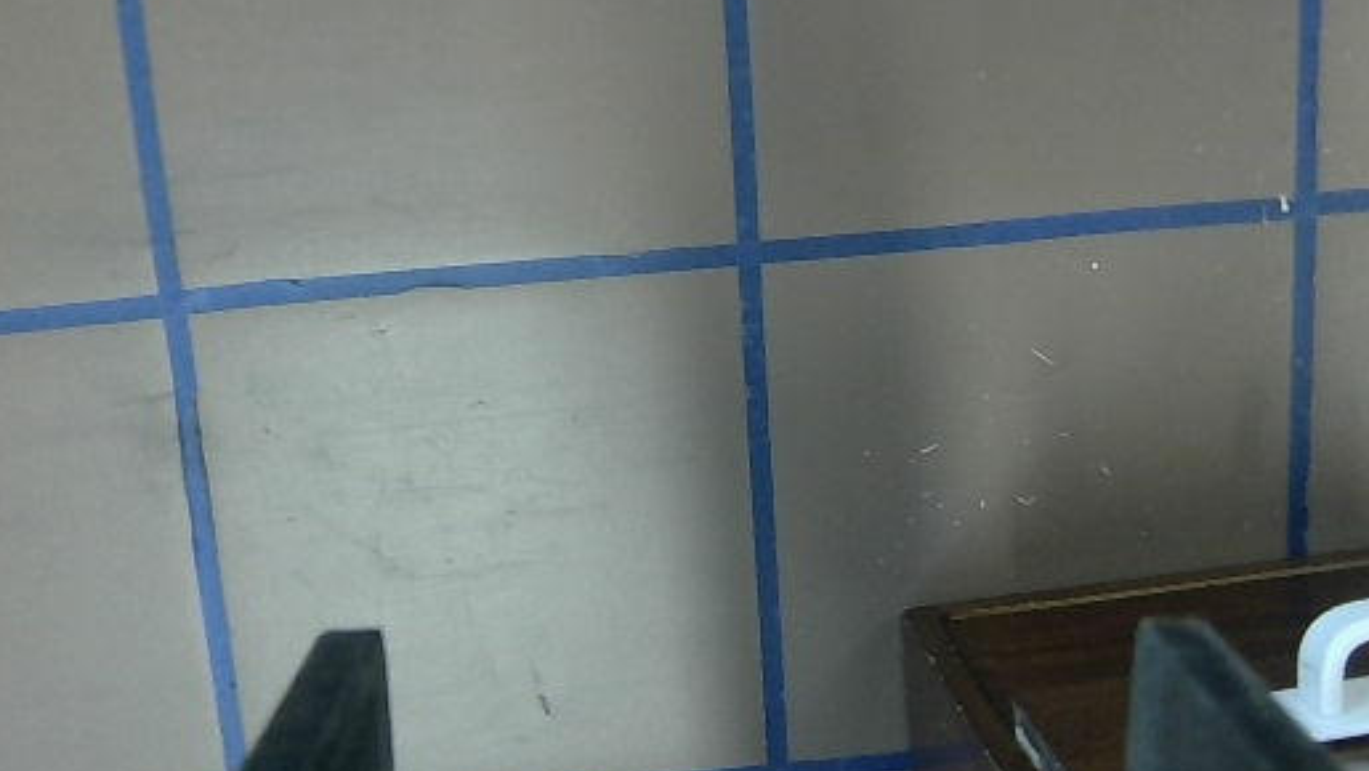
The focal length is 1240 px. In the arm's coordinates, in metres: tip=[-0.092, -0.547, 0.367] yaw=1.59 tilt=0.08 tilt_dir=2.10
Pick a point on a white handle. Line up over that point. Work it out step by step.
White handle: pixel (1330, 705)
Where the gripper would land: (653, 285)
Error right in the picture ~ 0.209 m
Error up in the picture ~ -0.120 m
Picture right, in the arm's axes = (cos(yaw), sin(yaw)) = (cos(1.59), sin(1.59)) = (-0.019, 1.000)
Picture up, in the arm's axes = (-sin(yaw), cos(yaw)) = (-1.000, -0.019)
Move = error right * picture right + error up * picture up = 0.209 * (-0.019, 1.000) + (-0.120) * (-1.000, -0.019) = (0.116, 0.211) m
Target = tip + move = (-0.092, -0.547) + (0.116, 0.211) = (0.024, -0.336) m
Distance to move = sqrt(0.116**2 + 0.211**2) = 0.241 m
Lined up already (within 0.02 m)? 0.241 >= 0.02, so no
